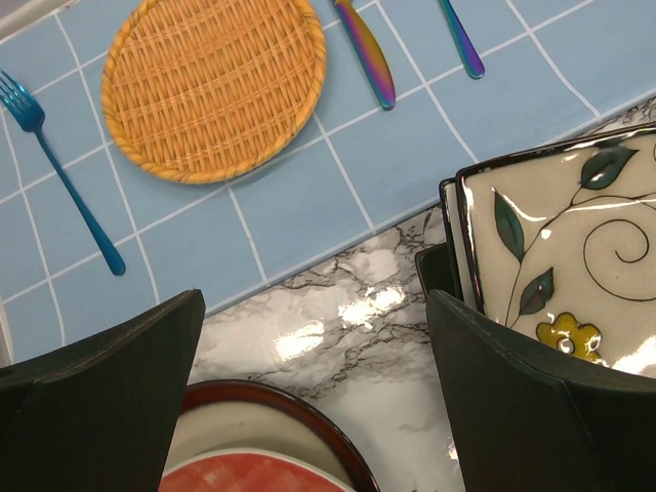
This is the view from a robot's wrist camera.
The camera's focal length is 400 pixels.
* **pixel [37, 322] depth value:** 31.1 centimetres
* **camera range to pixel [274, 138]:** 28.3 centimetres
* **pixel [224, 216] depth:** 29.9 centimetres
